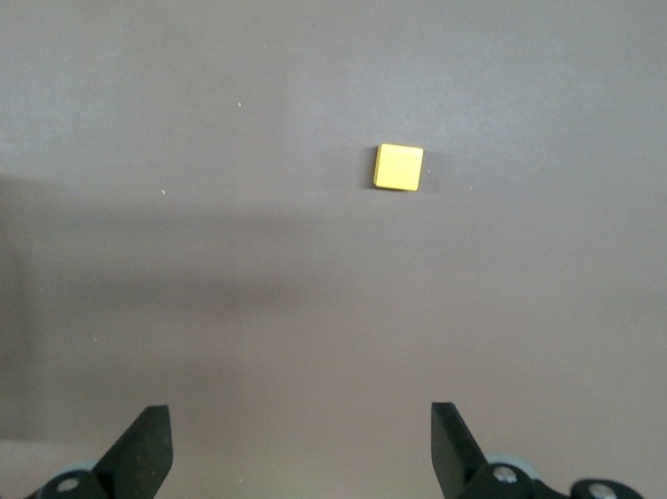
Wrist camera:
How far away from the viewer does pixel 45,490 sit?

about 4.0 in

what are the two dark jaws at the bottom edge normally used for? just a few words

gripping and picking things up

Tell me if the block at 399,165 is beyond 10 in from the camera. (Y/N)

Y

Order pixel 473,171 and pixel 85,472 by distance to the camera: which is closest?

pixel 85,472

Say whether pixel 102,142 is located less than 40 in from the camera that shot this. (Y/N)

Y

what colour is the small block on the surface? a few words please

bright yellow

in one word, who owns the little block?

unknown

